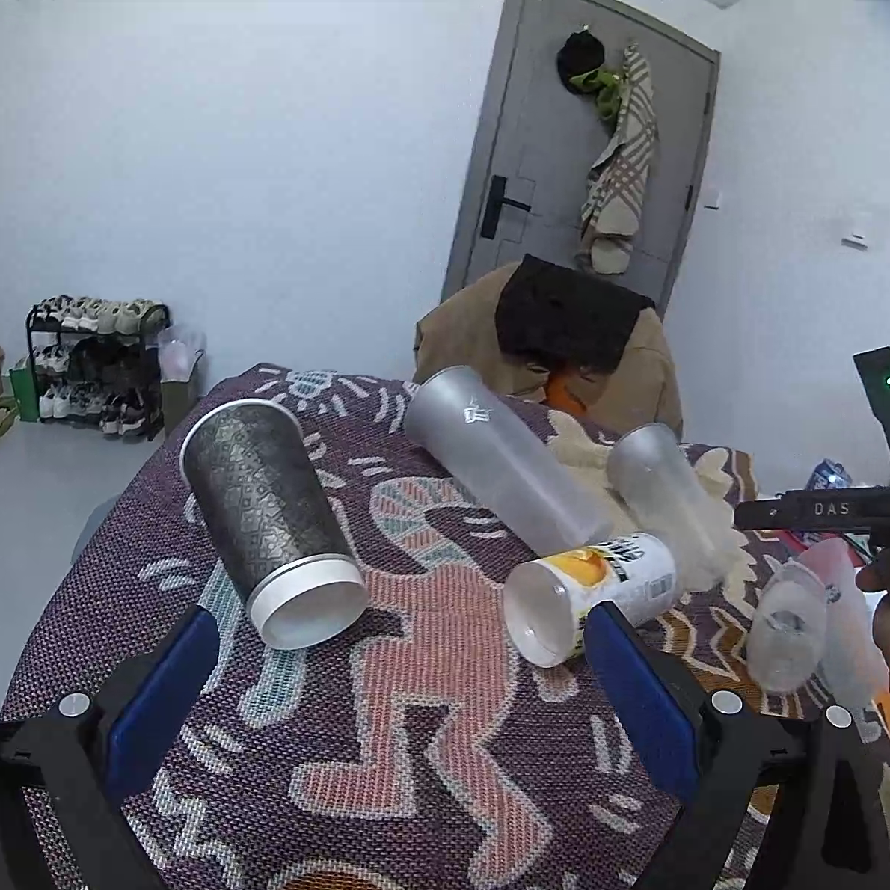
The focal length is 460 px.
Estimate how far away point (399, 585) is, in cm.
29.1
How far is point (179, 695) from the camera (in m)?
0.085
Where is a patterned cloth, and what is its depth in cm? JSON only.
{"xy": [617, 180], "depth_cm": 116.9}
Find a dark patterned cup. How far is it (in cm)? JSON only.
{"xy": [277, 535], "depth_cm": 21.9}
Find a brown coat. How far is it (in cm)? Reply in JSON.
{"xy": [455, 332], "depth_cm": 96.1}
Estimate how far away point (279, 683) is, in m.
0.216
